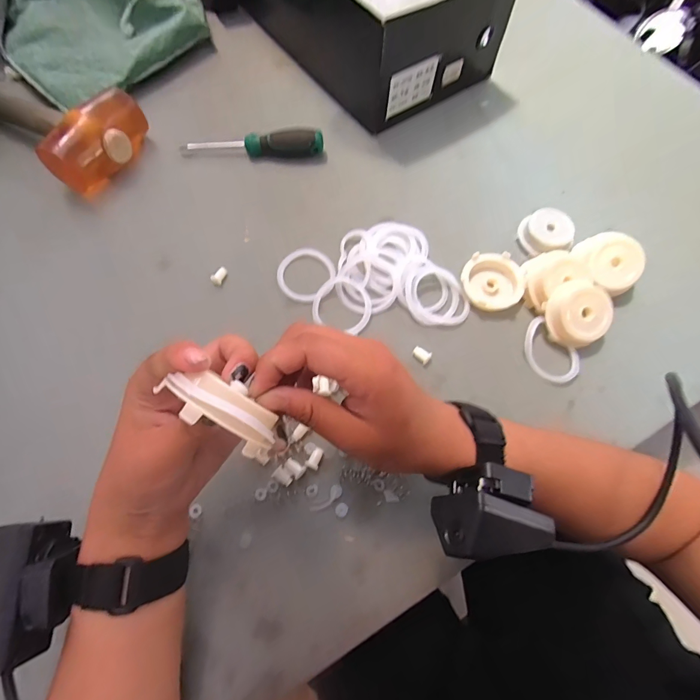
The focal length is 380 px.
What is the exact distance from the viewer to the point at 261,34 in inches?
20.66

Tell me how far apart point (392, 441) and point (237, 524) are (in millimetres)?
167

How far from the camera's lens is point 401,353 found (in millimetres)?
349

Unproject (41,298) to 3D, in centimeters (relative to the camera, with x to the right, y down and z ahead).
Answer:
(-28.1, -4.7, 34.8)

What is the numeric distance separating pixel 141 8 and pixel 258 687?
2.387ft

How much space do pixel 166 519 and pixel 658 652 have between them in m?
0.412

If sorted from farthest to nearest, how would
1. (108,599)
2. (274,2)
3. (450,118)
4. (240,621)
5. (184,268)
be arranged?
(274,2) > (450,118) > (184,268) > (240,621) > (108,599)

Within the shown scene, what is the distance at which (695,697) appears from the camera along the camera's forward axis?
303mm

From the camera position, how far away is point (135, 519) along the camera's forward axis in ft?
0.714

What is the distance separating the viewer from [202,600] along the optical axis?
27.8 cm

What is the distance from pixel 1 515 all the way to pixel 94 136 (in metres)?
0.359

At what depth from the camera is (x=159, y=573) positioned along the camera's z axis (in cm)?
22.9

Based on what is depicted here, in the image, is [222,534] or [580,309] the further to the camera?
[580,309]

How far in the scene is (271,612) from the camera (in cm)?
27.2

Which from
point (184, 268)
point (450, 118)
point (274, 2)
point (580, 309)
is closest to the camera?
point (580, 309)

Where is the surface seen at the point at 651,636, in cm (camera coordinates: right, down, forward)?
(25.8, 24.5, 32.6)

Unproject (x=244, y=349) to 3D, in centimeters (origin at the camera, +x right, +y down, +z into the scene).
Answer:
(-5.6, 0.0, 20.2)

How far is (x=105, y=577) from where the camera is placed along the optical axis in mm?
213

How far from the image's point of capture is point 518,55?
491mm

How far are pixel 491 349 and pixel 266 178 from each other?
30.6 centimetres

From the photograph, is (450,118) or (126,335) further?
(450,118)

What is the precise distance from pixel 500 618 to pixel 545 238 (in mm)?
399

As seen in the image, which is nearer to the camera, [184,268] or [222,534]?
[222,534]
